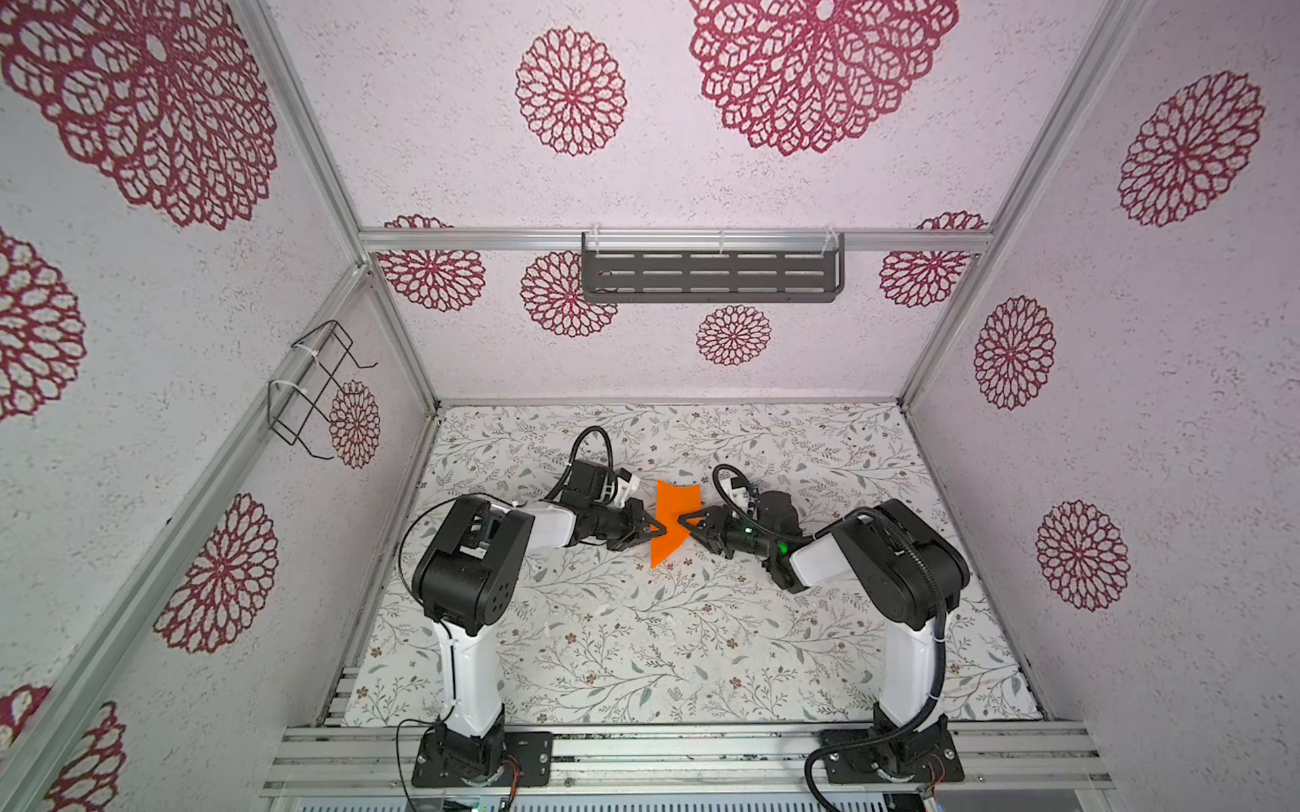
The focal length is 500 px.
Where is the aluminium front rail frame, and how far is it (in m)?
(310, 759), 0.765 m
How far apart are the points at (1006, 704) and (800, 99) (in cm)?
101.4
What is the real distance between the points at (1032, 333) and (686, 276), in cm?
62.6
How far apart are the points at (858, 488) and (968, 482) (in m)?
0.240
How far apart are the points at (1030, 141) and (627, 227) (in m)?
0.685
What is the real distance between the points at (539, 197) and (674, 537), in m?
0.666
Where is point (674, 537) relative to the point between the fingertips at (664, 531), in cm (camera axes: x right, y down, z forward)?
1.8, 1.0, -1.1
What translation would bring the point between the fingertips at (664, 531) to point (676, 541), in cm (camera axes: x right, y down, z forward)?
2.3, 1.7, -1.1
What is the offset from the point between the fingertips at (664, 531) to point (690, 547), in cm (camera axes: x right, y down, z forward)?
5.0, 3.3, 1.1
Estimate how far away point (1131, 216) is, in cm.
70.7
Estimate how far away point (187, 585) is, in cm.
61.7
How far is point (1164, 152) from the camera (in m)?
0.664
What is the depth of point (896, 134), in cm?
83.2
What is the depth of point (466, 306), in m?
1.075
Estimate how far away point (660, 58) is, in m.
0.747
